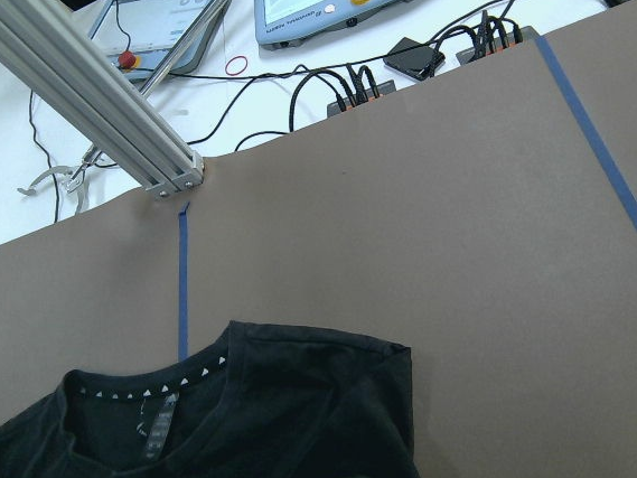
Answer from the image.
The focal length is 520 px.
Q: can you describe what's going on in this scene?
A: a dark garment lies on a brown work surface marked with strips of blue tape. behind it is a white area with black cables, a metal profile, some pliers and a couple of devices with screens. nobody is visible in the shot.
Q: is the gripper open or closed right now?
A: can't tell, the gripper isn't visible in this photo.
Q: depth of the spot at 3,273
Use millimeters. Reply in plain English.
A: The spot at 3,273 appears at a camera distance of 630 mm.
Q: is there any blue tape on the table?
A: yes, there is
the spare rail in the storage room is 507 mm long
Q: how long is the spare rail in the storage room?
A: 507 mm
Q: Report the depth value at the aluminium post at 92,103. Use millimeters. Reply in plain English.
A: The aluminium post at 92,103 has a depth from the camera of 464 mm.
Q: distance the spot at 568,225 and the aluminium post at 92,103
Use millimeters. Reply in plain English.
A: The distance separating the spot at 568,225 and the aluminium post at 92,103 is roughly 419 mm.
